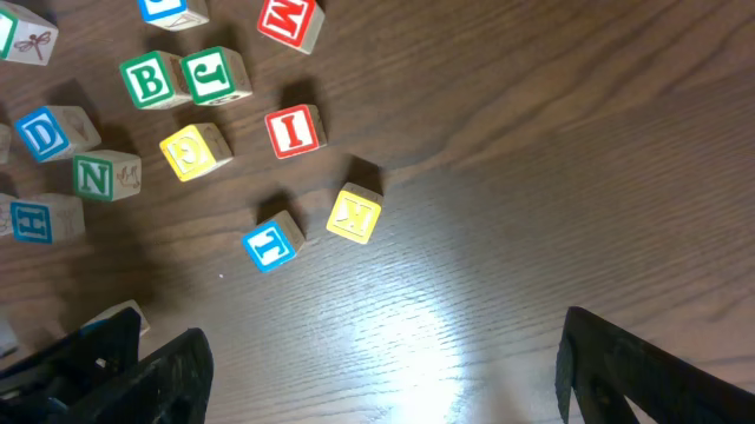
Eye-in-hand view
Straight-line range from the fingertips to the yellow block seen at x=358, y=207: 0.170 m.
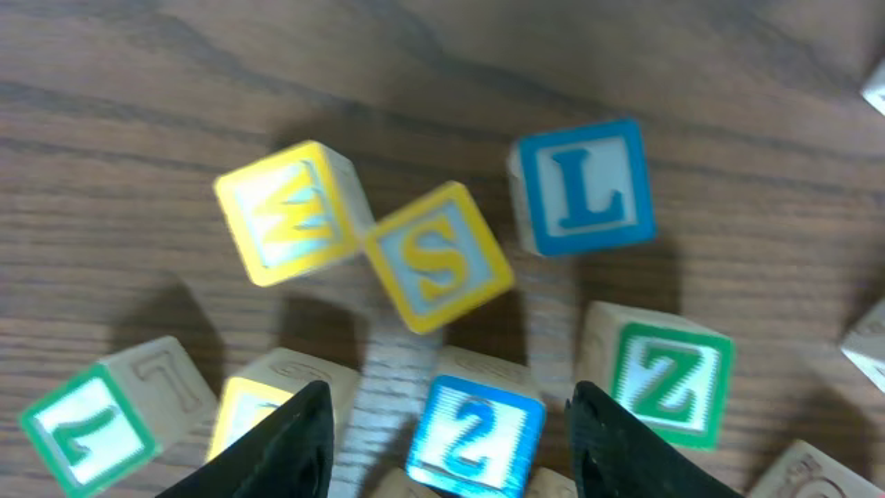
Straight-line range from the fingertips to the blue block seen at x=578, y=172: 0.065 m.
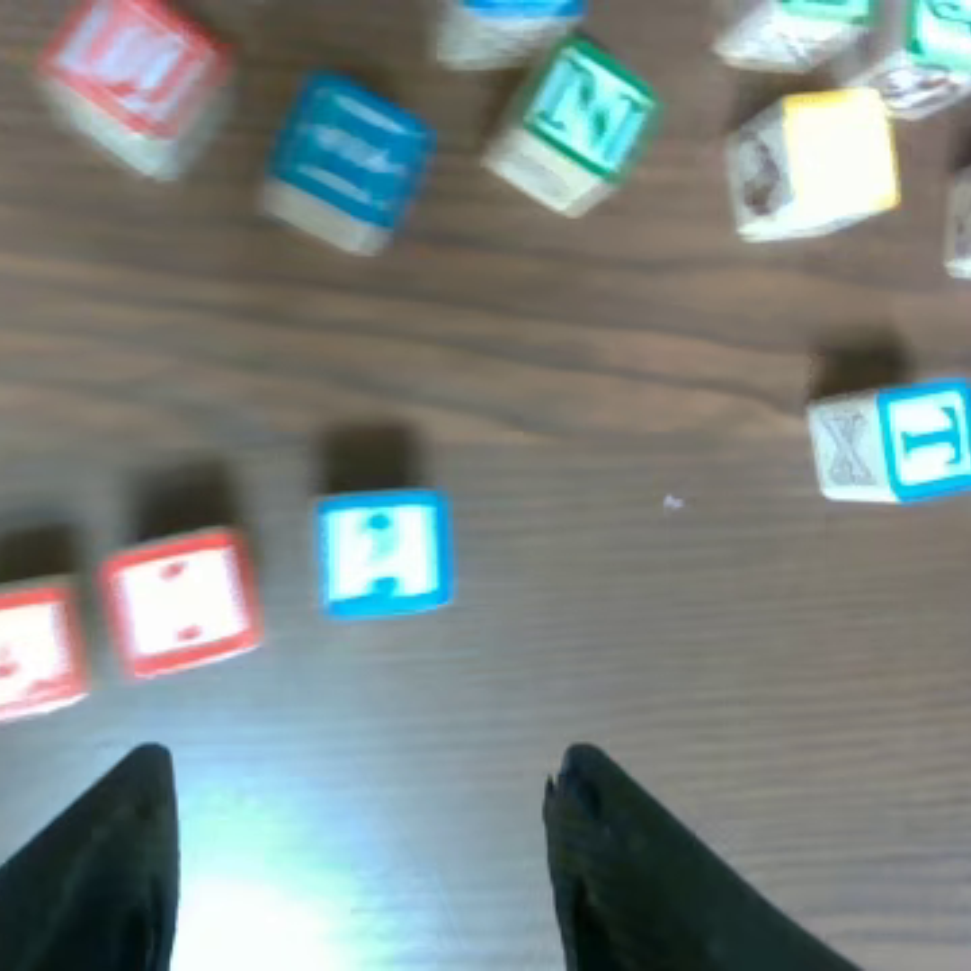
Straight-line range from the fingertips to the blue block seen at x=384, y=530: 0.129 m.
